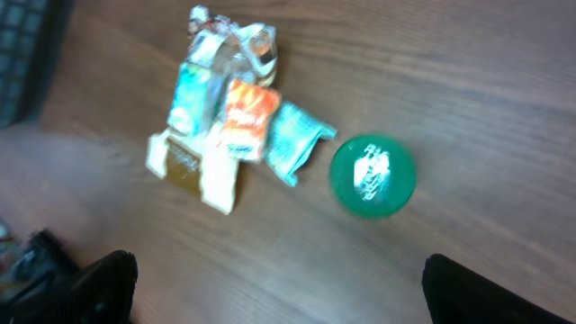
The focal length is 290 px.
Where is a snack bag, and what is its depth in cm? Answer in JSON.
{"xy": [253, 102], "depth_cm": 28.6}
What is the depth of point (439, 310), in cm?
8.6
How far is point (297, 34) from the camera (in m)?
0.335
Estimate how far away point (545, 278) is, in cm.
24.4
